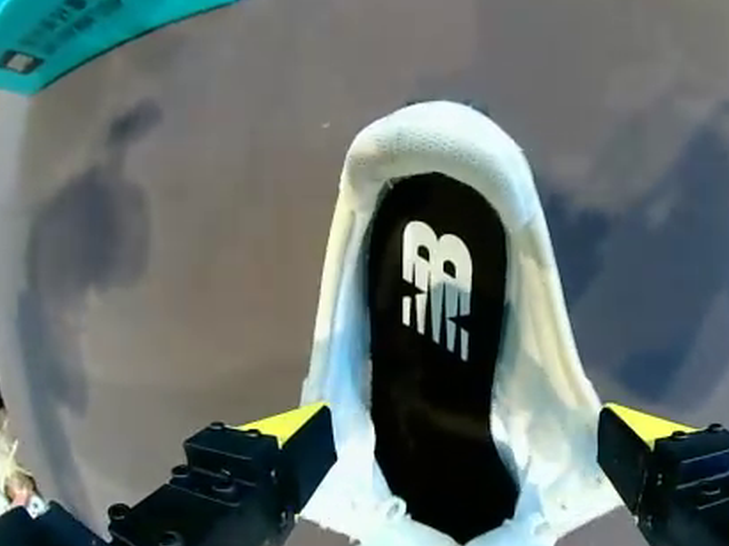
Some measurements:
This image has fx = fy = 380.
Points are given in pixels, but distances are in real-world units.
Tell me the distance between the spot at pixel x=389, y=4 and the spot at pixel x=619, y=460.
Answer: 0.246 m
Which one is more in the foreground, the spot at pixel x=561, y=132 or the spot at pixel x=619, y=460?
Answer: the spot at pixel x=619, y=460
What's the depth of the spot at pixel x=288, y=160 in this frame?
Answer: 0.206 m
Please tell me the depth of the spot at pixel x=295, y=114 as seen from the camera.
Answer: 0.202 m
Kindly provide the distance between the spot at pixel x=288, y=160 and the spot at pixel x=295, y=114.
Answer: 0.027 m
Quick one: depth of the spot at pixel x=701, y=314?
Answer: 0.159 m
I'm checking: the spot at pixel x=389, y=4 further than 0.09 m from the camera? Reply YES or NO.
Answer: YES
